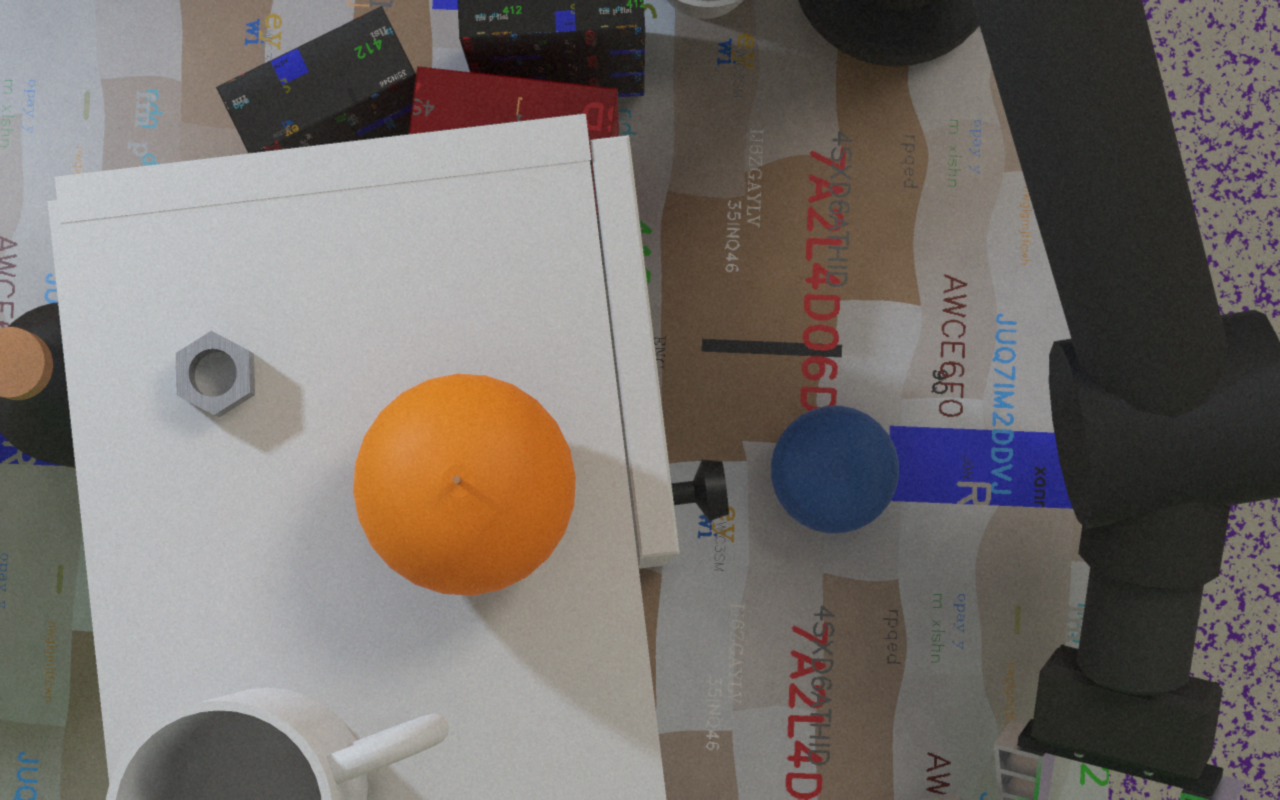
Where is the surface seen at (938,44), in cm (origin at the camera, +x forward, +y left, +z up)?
(143.7, -15.7, 18.7)

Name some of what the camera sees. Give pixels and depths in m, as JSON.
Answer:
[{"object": "box", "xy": [557, 41], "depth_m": 1.311}, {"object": "ball", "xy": [834, 469], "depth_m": 1.388}]

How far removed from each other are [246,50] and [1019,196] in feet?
1.388

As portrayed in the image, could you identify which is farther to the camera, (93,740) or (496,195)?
(93,740)

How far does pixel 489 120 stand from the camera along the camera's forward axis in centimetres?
128.9

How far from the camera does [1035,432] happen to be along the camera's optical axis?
4.779 ft

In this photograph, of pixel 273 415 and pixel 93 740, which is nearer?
pixel 273 415

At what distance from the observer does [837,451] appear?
4.560 feet

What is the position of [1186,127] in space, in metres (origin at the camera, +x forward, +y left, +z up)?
(2.395, -0.479, 0.239)

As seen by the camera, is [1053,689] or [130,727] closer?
[130,727]

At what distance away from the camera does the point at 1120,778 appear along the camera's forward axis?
92.72 inches

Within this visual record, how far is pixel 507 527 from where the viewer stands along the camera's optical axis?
89.9cm

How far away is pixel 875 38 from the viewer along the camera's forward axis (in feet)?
4.711

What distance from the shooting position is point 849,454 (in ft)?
4.560

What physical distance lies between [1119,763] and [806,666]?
20.9 cm

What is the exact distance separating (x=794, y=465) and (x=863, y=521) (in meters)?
0.047

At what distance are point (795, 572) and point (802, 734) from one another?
8.6 cm

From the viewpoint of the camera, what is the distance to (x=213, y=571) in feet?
3.156
